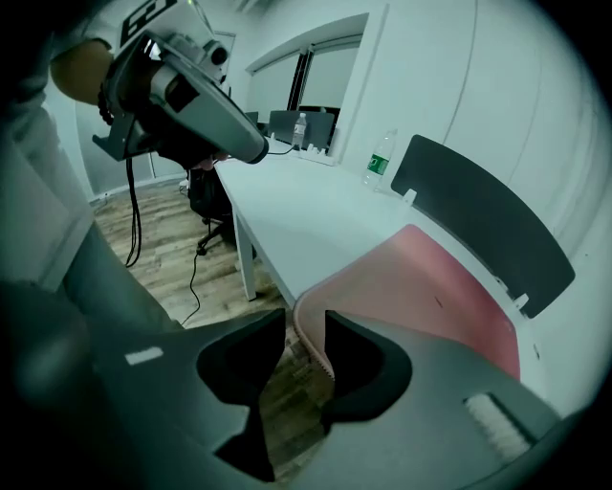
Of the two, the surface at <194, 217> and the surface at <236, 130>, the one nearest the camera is the surface at <236, 130>.
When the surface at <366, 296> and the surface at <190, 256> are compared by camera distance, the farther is the surface at <190, 256>.
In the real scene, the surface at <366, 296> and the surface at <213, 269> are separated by 1.106 metres, point to point.
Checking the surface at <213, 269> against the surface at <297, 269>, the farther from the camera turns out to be the surface at <213, 269>.
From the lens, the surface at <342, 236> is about 0.223 metres away.
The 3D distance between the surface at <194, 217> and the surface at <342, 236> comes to 1.675 metres.
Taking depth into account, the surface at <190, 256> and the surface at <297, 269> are 1.230 metres apart.
